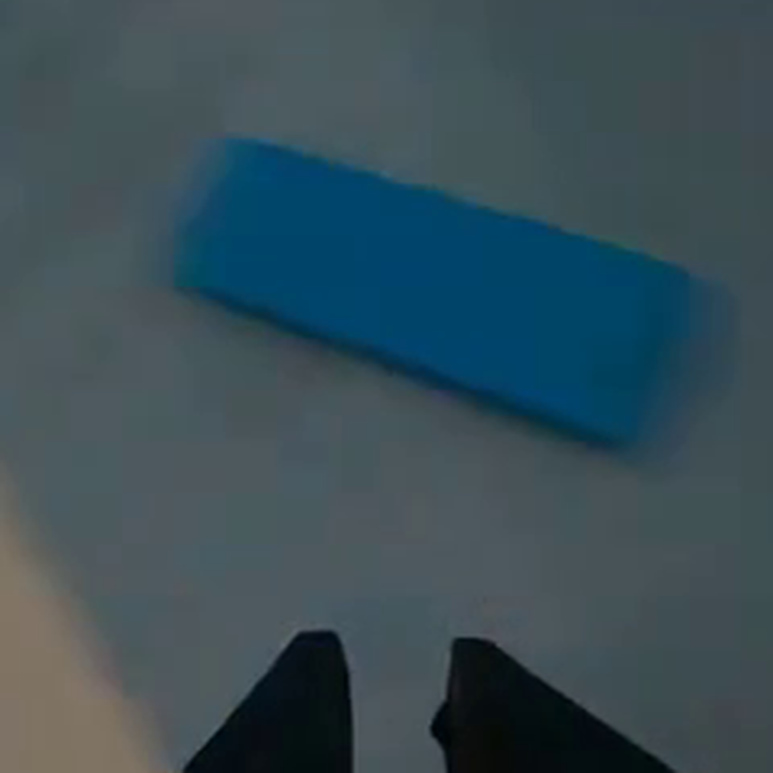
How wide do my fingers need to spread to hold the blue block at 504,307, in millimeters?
33 mm.
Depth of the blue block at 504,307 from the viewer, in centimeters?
18 cm.
